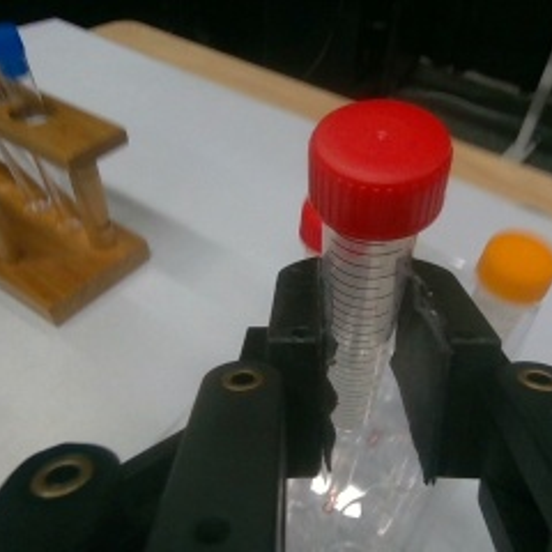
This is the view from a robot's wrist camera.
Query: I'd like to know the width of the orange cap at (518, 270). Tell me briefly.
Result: In reality, the orange cap at (518, 270) is 19 millimetres wide.
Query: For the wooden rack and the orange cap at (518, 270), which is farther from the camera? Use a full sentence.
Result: For the wooden rack versus the orange cap at (518, 270), the deeper object is the wooden rack.
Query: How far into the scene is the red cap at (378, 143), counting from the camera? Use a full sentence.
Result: Judging by eye, the red cap at (378, 143) is 59 millimetres from the camera.
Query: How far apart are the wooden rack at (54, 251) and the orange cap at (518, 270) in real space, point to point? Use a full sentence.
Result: The actual distance between the wooden rack at (54, 251) and the orange cap at (518, 270) is close to 244 millimetres.
